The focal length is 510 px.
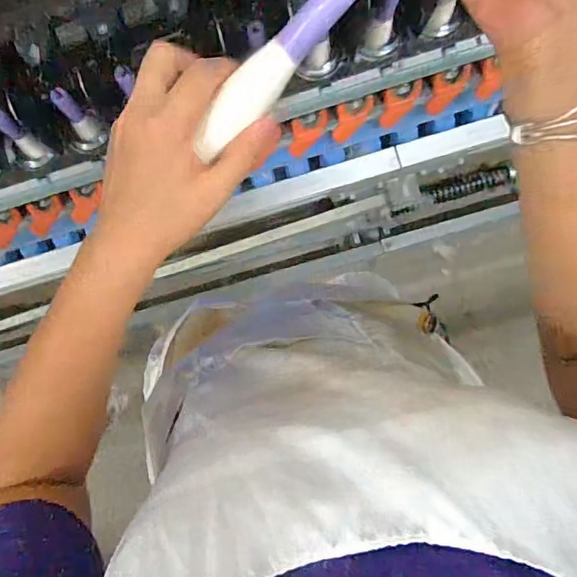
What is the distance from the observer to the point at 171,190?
0.980ft

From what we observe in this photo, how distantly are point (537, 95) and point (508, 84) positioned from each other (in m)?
0.016

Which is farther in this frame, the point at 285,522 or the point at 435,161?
the point at 435,161

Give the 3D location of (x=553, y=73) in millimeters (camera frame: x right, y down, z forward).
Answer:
(132, -111, 285)

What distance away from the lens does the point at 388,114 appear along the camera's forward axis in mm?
790

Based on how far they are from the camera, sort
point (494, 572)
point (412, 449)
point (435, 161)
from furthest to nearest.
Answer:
point (435, 161) → point (412, 449) → point (494, 572)

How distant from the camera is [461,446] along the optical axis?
25.3 cm

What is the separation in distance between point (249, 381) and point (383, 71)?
1.376 feet

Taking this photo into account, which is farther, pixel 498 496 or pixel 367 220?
pixel 367 220

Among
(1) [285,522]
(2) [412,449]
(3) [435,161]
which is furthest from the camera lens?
(3) [435,161]

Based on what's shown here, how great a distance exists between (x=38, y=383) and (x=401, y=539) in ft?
0.812

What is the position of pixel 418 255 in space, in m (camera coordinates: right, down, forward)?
(0.335, -0.090, 1.441)

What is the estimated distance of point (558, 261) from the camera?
34.4cm

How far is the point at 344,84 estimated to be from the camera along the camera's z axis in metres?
0.600

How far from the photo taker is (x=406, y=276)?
4.831 feet

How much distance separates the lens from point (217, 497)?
0.250 metres

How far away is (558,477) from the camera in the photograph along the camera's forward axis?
24.2 cm

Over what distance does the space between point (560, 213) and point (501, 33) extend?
0.111m

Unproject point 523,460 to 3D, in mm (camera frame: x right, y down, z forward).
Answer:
(103, 77, 248)

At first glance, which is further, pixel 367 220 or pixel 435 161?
pixel 367 220

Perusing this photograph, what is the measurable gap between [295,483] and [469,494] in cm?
7.5

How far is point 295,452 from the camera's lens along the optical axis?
0.859ft

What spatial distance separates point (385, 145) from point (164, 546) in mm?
913
